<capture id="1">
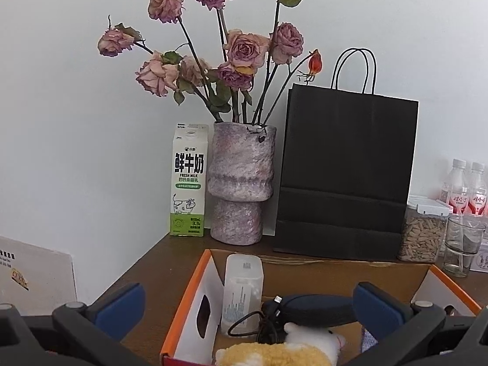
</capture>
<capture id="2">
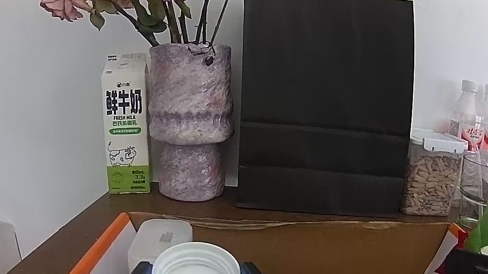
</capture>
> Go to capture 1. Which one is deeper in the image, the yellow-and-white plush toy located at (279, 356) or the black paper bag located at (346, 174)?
black paper bag
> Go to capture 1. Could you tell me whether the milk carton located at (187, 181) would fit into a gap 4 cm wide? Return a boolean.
false
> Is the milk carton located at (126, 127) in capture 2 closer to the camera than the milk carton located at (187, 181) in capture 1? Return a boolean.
true
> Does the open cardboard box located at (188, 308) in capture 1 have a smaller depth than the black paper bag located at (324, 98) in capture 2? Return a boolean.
true
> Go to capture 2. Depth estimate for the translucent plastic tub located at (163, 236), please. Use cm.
25.5
